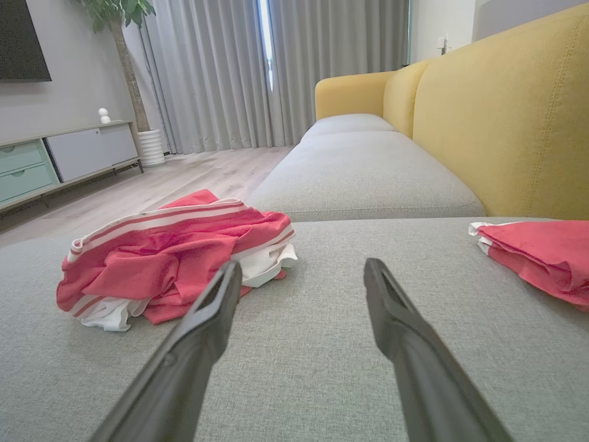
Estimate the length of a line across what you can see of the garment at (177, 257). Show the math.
Physical size ≈ 23.1 cm
Edge pixels: (57, 298), (289, 219)
Apparent size = √((289 − 57)² + (298 − 219)²) = 245 px
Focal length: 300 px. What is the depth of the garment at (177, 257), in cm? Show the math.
Distance from the camera = focal length × physical size ÷ apparent size = 300 × 23.1 ÷ 245 = 28.3 cm
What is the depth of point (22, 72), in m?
2.048
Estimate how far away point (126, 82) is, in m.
3.182
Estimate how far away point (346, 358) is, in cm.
22.8
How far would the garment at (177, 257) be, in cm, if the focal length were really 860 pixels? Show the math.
Distance from the camera = focal length × physical size ÷ apparent size = 860 × 23.1 ÷ 245 = 81.1 cm
